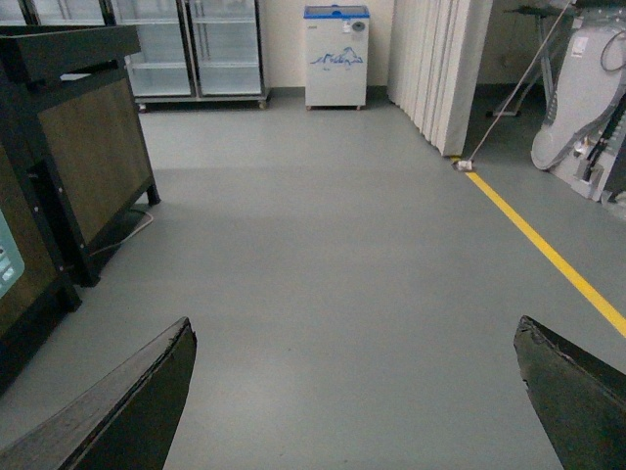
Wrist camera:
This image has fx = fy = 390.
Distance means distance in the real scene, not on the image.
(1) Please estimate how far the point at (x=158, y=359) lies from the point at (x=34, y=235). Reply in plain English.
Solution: The point at (x=34, y=235) lies at a distance from the point at (x=158, y=359) of about 45.0 in.
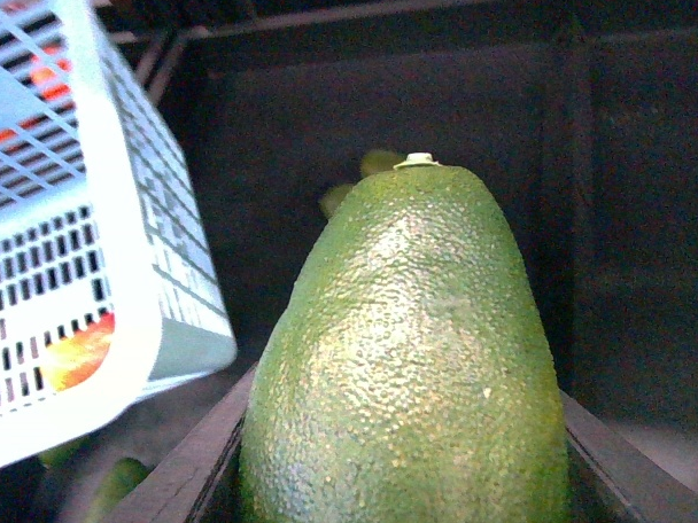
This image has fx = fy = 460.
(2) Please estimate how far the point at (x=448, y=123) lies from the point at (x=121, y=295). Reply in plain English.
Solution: The point at (x=121, y=295) lies at a distance from the point at (x=448, y=123) of about 19.5 in.
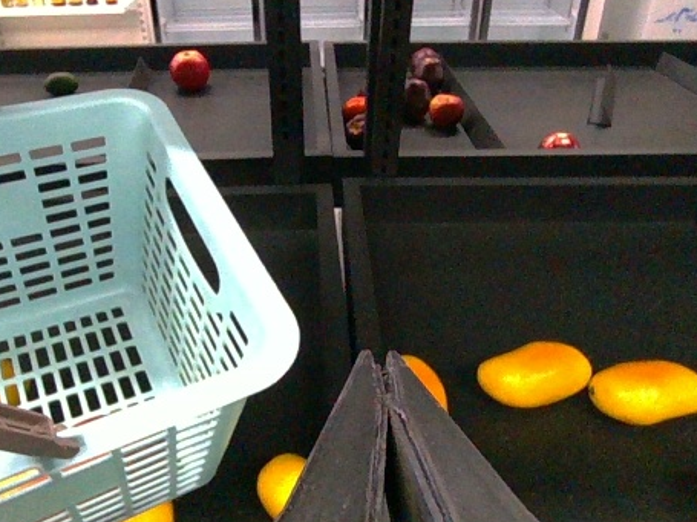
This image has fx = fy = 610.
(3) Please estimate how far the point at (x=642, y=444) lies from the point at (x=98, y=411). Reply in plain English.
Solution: The point at (x=98, y=411) lies at a distance from the point at (x=642, y=444) of about 20.3 in.
